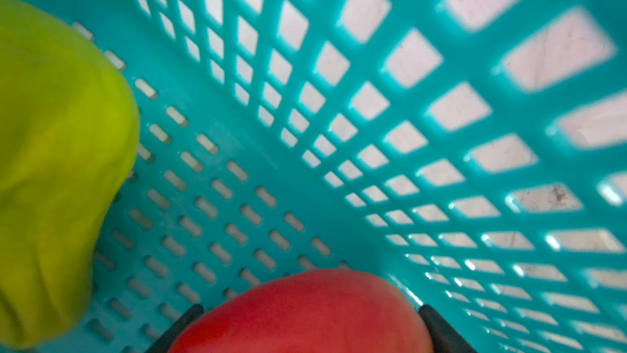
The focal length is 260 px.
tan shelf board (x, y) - Not in the image.
